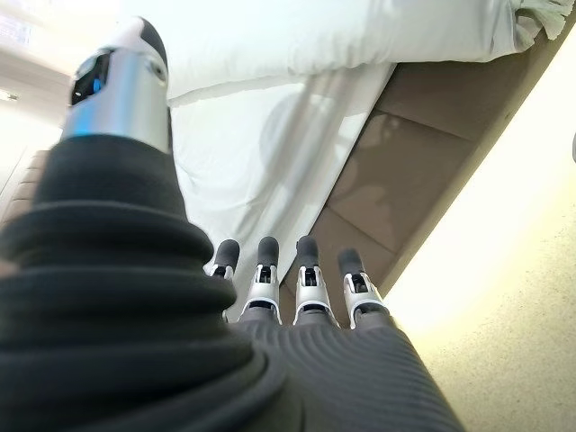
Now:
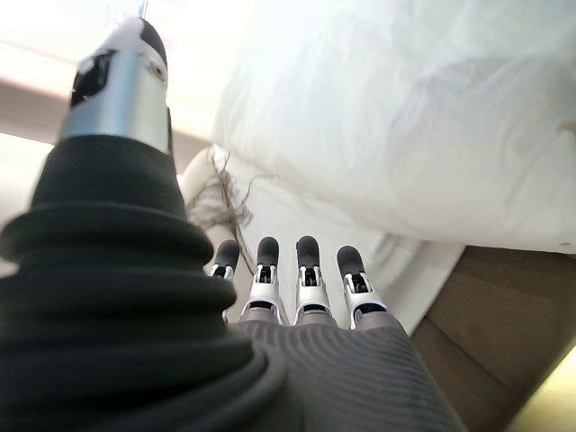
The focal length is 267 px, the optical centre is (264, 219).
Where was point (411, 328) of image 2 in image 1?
hidden
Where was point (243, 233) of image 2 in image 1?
hidden
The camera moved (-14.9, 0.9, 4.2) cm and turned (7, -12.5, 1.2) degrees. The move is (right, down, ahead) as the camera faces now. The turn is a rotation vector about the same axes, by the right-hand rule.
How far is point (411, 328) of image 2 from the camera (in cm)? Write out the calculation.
Match in image 1: hidden, so can't triangulate
Estimated depth ≈ 54.1 cm
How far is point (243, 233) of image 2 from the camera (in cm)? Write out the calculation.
Match in image 1: hidden, so can't triangulate
Estimated depth ≈ 92.6 cm
